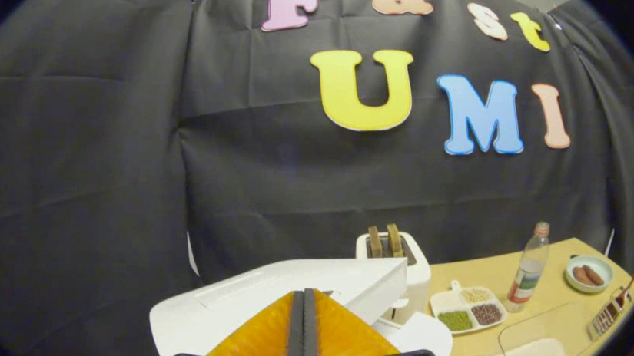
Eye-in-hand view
1. Give me the range from the camera to pixel [419, 108]. (Unit: cm) Digits only.
75
2. Judge whether pixel [222, 11] lies more than 50 cm away from the camera.
Yes.
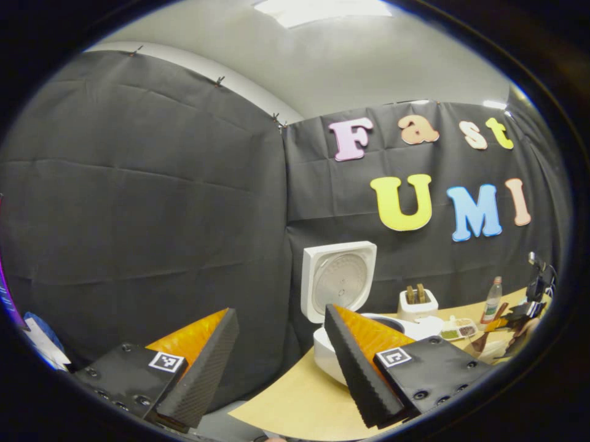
3. Give me the range from the camera to the rice cooker seen at [338, 288]. (Unit: cm) Digits only.
52
4. Judge whether pixel [325, 110] lies more than 100 cm away from the camera.
Yes.
